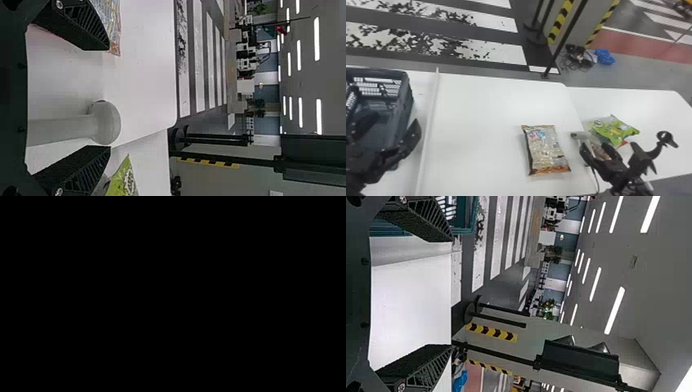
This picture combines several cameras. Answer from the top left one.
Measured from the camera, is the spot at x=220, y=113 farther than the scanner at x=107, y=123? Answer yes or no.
Yes.

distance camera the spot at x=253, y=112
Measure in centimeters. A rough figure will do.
1393 centimeters.

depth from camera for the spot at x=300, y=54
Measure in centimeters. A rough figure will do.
714 centimeters.

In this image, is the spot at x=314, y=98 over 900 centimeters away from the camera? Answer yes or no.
No.

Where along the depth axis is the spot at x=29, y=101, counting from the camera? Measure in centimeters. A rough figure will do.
22 centimeters.

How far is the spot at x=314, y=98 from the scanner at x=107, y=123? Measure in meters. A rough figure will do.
7.12 meters.

